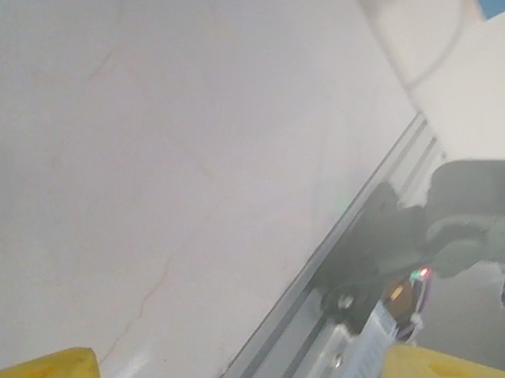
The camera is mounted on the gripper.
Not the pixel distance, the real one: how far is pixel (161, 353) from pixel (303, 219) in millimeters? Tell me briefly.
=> About 195 millimetres apart.
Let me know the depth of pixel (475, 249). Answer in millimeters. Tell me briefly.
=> Roughly 404 millimetres.
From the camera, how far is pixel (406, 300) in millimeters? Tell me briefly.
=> Depth: 531 millimetres.
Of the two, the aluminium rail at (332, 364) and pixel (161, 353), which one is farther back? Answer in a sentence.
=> The aluminium rail at (332, 364) is further away.
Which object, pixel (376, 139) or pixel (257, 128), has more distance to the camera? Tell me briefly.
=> Probably pixel (376, 139).
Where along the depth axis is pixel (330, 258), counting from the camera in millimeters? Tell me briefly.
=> Depth: 458 millimetres.
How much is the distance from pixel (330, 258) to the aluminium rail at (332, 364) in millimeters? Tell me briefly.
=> Straight line: 93 millimetres.
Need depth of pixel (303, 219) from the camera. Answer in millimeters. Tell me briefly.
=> About 452 millimetres.
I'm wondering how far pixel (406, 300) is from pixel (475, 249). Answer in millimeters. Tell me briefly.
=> Looks like 146 millimetres.
